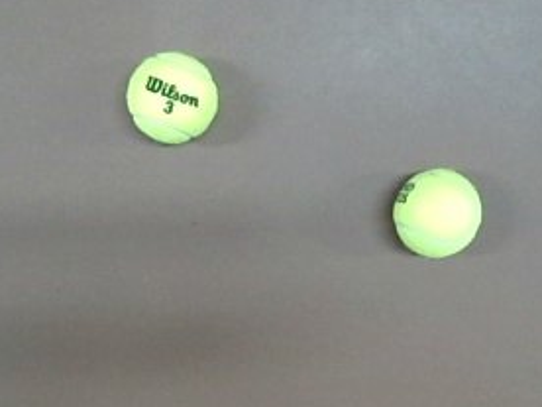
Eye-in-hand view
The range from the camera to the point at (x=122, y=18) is 62 cm.
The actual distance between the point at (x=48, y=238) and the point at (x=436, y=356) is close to 34 cm.
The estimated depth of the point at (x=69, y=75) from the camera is 63 cm.
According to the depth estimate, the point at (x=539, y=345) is 64 cm from the camera.
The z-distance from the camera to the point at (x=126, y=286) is 65 cm.
